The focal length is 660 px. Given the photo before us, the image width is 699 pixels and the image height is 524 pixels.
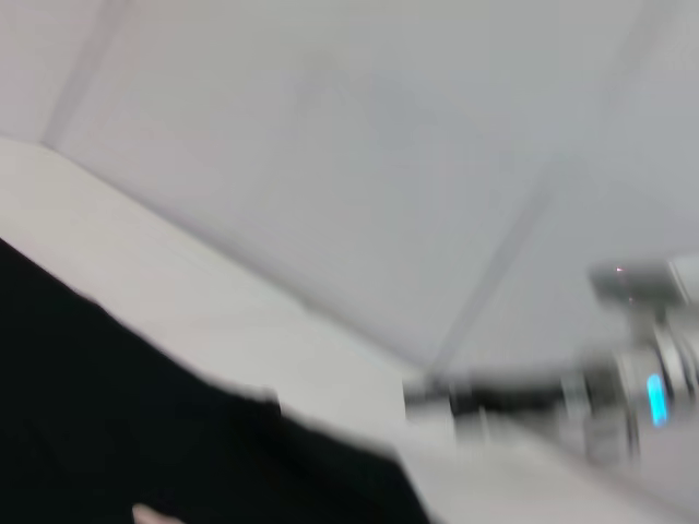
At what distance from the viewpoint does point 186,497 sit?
1.334 ft

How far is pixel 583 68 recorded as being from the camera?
84.6 centimetres

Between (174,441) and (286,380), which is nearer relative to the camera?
(174,441)

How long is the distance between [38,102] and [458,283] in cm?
73.2

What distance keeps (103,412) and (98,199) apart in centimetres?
59.0

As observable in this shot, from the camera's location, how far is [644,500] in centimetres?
81.7

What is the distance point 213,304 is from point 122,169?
42.2 cm

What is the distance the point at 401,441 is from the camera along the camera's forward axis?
643 millimetres

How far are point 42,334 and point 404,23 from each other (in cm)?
64.3

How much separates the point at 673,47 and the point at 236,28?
600 millimetres

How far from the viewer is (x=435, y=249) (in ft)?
3.013

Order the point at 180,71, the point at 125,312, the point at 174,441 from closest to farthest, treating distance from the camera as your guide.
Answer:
the point at 174,441, the point at 125,312, the point at 180,71

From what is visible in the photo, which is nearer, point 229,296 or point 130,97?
point 229,296

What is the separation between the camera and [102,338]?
55.6 centimetres

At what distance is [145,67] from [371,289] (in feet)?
1.673

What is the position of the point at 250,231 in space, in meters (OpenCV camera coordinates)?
(-0.140, -0.053, 1.015)

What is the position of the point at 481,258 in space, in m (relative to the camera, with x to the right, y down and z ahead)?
(0.188, -0.011, 0.898)

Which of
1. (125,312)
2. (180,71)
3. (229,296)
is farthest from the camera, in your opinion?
(180,71)

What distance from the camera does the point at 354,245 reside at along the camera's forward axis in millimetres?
959

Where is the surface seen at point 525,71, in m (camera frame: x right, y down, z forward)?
(0.238, -0.253, 0.870)

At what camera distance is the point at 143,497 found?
390mm

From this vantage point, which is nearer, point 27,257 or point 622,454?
point 27,257

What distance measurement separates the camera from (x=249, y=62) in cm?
100.5
